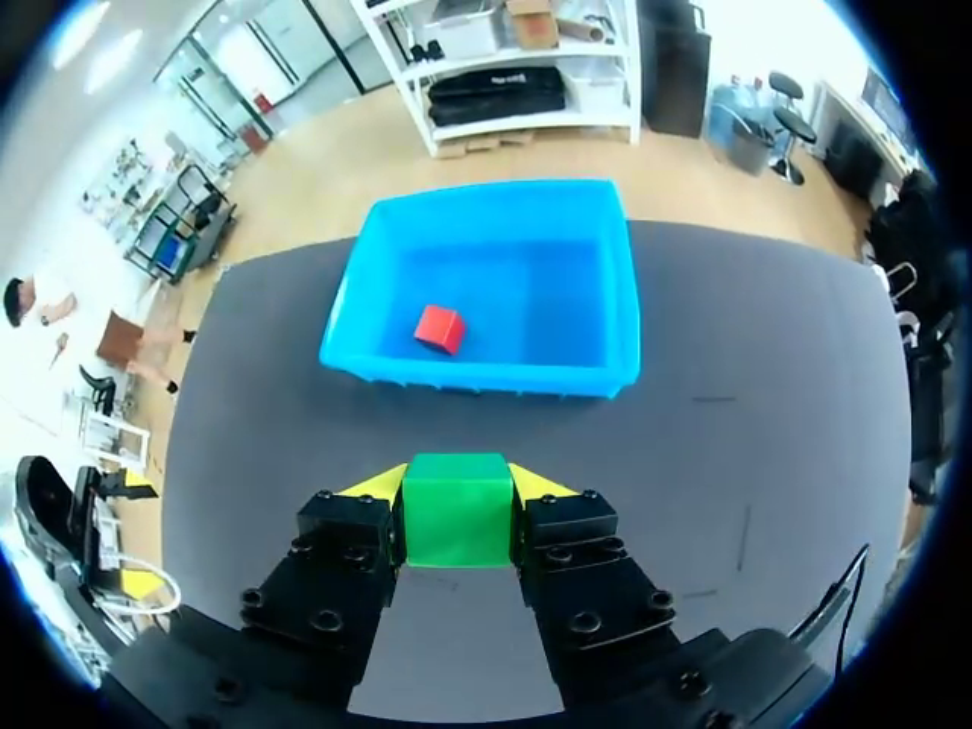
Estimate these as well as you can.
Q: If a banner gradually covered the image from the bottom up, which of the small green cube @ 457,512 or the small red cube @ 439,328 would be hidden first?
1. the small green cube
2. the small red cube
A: 1
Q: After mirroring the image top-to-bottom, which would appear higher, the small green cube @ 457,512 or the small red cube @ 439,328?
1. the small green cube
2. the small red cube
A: 1
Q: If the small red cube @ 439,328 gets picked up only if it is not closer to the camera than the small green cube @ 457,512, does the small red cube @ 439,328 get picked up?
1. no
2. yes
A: 2
